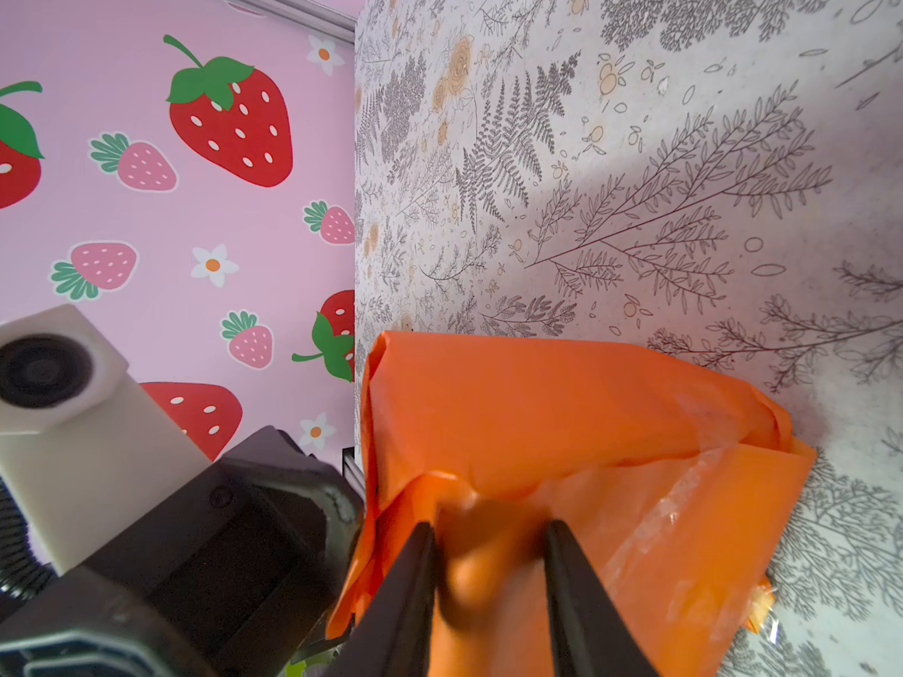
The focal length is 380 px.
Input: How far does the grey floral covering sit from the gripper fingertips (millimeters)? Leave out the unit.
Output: 162
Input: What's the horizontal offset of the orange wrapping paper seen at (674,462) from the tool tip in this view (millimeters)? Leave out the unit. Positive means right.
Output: 50
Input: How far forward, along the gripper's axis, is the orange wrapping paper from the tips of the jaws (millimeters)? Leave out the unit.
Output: 17
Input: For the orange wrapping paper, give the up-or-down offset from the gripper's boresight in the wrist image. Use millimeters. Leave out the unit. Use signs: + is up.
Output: 10
